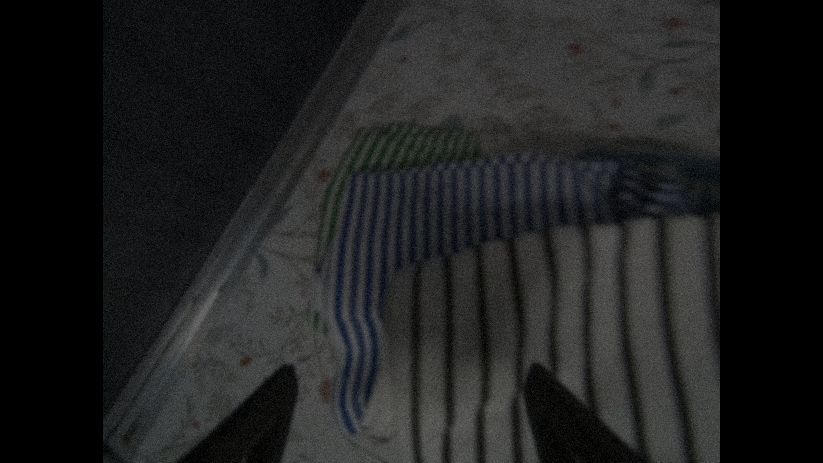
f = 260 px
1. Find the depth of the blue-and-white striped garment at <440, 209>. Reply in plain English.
The estimated depth of the blue-and-white striped garment at <440, 209> from the camera is 17.8 cm.
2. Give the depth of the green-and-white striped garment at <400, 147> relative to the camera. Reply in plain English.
The green-and-white striped garment at <400, 147> appears at a camera distance of 22.4 cm.
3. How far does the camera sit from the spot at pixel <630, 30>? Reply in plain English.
The camera is separated from the spot at pixel <630, 30> by 25.5 cm.
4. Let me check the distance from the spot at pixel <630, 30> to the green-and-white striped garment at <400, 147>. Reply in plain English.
Between the spot at pixel <630, 30> and the green-and-white striped garment at <400, 147>, the distance is 25.3 cm.
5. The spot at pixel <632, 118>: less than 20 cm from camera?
no
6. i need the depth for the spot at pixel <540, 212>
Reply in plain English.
From the viewpoint of this photo, the spot at pixel <540, 212> is 16.3 cm away.
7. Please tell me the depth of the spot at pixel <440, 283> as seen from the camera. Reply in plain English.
As far as I can tell, the spot at pixel <440, 283> is 14.7 cm from the camera.
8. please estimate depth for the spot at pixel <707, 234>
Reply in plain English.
The spot at pixel <707, 234> is at a depth of 12.7 cm.
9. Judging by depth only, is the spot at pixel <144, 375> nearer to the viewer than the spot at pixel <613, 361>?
no
